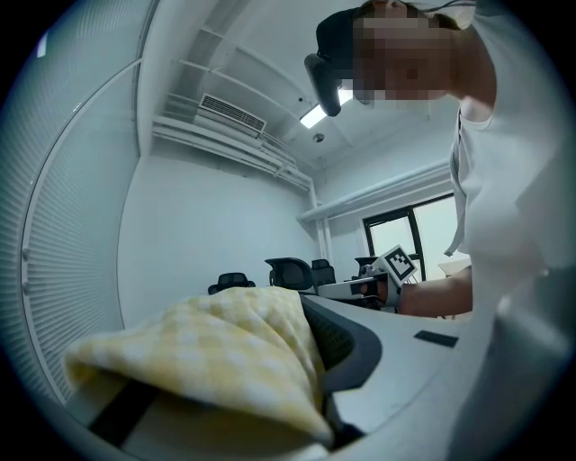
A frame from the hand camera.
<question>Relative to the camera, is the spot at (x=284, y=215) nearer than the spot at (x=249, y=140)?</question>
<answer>no</answer>
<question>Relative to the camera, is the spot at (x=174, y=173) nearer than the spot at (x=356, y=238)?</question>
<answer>yes</answer>
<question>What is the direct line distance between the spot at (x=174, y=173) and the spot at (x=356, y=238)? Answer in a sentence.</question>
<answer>As the crow flies, the spot at (x=174, y=173) to the spot at (x=356, y=238) is 3.2 metres.</answer>
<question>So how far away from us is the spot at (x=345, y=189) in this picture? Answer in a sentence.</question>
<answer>The estimated depth of the spot at (x=345, y=189) from the camera is 2.5 metres.</answer>
